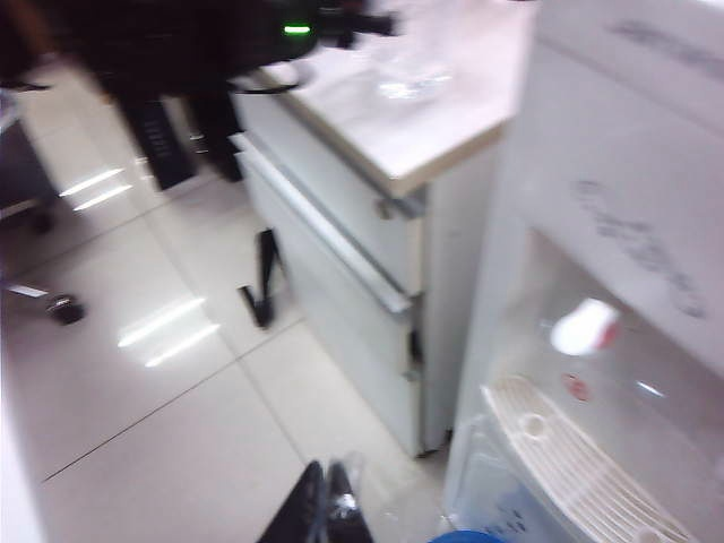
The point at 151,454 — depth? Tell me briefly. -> Close to 1122 mm.
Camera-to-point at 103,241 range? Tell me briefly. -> Close to 1573 mm.
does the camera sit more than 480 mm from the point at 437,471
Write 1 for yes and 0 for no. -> 1
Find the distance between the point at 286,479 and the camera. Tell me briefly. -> Somewhere near 1060 mm.
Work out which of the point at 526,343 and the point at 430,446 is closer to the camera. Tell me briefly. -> The nearer one is the point at 526,343.
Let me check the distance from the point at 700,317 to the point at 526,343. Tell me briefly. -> ~211 mm
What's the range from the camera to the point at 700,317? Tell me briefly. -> Estimated at 238 mm.
